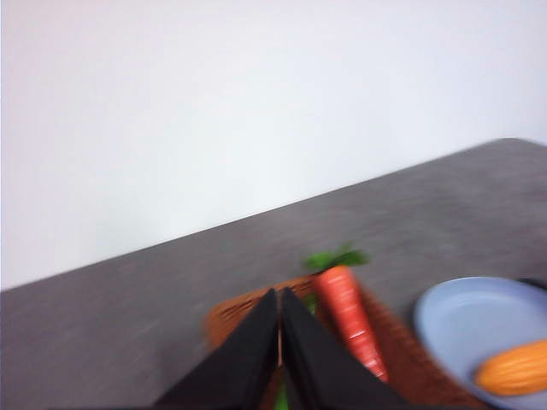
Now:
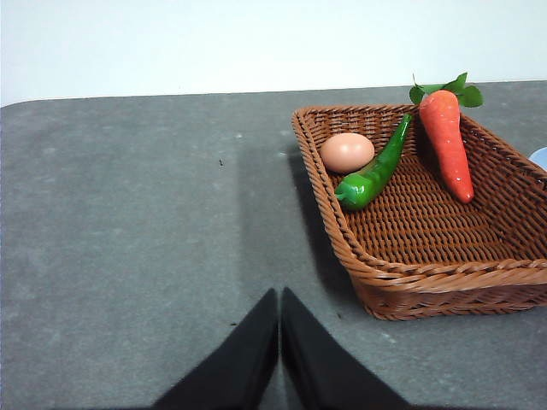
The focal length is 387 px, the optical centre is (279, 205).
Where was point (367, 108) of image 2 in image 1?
[271, 292]
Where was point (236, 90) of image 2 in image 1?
[136, 250]
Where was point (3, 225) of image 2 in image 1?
out of view
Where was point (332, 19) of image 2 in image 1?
[218, 169]
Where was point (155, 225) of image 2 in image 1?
out of view
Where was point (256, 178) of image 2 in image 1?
hidden
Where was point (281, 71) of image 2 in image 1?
[178, 222]
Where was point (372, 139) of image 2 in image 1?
hidden
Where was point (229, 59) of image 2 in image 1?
[122, 225]
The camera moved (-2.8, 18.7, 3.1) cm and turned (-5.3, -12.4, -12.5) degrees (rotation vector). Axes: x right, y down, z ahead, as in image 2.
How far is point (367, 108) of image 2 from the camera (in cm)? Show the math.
In image 1: (271, 292)
Lens distortion: small
Without the rotation = (271, 292) rotated by (5.3, 12.4, 12.5) degrees = (340, 262)
Shift in y = 262 - 108 = 154 px
Pixels from centre = 262 - 205 = 57 px
Depth = (focal length * move down - pixels from centre * move ahead) / shift = (387 * 18.7 - 57 * 3.1) / 154 = (7236.9 - 176.7) / 154 = 7060.2 / 154 = 45.8 cm
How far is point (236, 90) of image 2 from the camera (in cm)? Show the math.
In image 1: (136, 250)
Lens distortion: small
Without the rotation = (136, 250) rotated by (5.3, 12.4, 12.5) degrees = (223, 191)
Shift in y = 191 - 90 = 101 px
Pixels from centre = 191 - 205 = -14 px
Depth = (focal length * move down - pixels from centre * move ahead) / shift = (387 * 18.7 - (-14) * 3.1) / 101 = (7236.9 - (-43.4)) / 101 = 7280.3 / 101 = 72.1 cm
